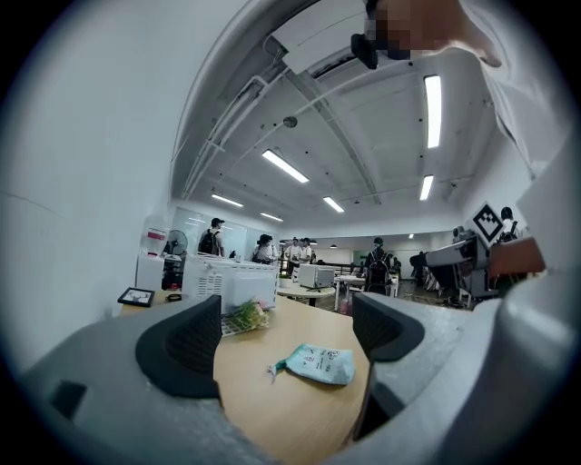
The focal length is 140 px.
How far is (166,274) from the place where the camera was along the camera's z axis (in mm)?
1499

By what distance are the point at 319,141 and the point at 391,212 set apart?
3.895m

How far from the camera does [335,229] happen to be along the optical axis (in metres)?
5.617

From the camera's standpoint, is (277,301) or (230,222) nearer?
(277,301)

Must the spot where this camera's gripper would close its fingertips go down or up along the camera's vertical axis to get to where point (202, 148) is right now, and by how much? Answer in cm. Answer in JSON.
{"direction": "up", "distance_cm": 149.9}

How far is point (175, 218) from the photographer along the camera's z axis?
411.0 cm

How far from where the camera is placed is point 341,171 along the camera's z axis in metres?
3.685

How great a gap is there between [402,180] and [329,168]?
2212 millimetres

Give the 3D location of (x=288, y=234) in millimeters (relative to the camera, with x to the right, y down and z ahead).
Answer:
(-117, 301, 6814)

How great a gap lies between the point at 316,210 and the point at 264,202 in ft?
7.956

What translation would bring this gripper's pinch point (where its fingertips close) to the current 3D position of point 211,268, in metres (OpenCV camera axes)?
(-0.330, 0.108, 0.390)

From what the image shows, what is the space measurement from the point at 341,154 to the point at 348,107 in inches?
52.81

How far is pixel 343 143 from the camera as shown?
2533 millimetres

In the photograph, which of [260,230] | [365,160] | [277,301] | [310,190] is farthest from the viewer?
[260,230]

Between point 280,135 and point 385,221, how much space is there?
4642mm

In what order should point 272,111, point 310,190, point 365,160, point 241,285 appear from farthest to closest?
point 310,190 → point 365,160 → point 272,111 → point 241,285

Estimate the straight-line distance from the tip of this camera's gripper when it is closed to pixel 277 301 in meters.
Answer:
0.926

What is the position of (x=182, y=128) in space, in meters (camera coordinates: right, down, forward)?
(-1.284, -1.188, 1.149)

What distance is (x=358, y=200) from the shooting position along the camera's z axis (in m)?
4.951

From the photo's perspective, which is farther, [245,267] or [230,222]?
[230,222]

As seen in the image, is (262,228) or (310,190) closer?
(310,190)

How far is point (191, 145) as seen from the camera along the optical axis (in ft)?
8.798

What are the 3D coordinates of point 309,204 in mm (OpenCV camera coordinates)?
(859, -1112, 6267)

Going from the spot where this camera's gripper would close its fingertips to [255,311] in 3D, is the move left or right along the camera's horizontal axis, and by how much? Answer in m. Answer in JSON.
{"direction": "left", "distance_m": 0.152}

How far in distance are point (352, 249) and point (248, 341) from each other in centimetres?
556.7

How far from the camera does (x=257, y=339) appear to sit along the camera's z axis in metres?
0.415

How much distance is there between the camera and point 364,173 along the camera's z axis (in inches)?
130.41
